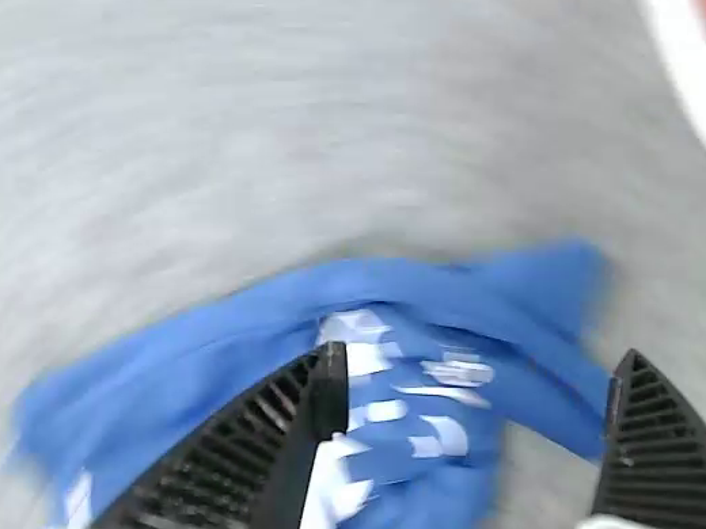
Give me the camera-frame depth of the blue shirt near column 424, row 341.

Approximately 30.2 centimetres.

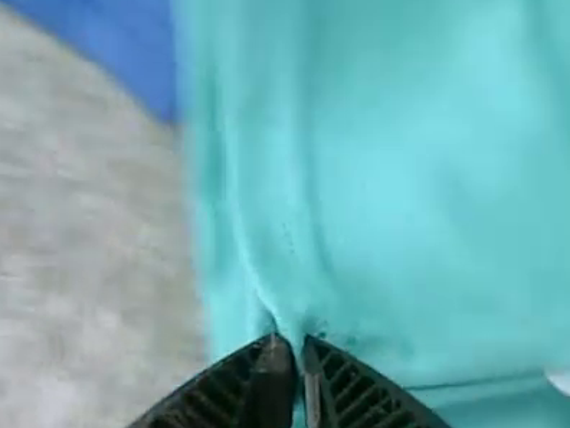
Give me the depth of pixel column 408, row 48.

Approximately 14.8 centimetres.

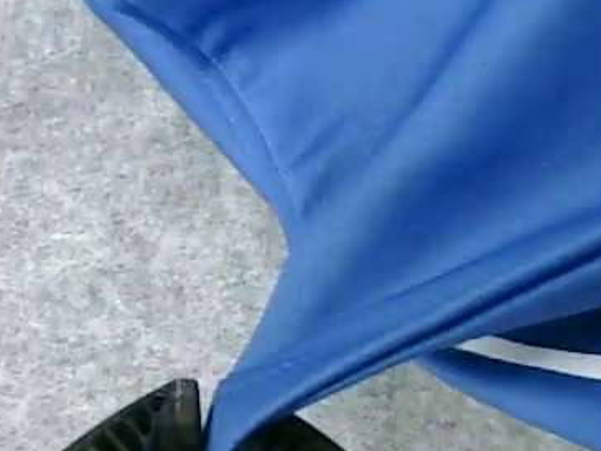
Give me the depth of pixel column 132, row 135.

Approximately 17.1 centimetres.

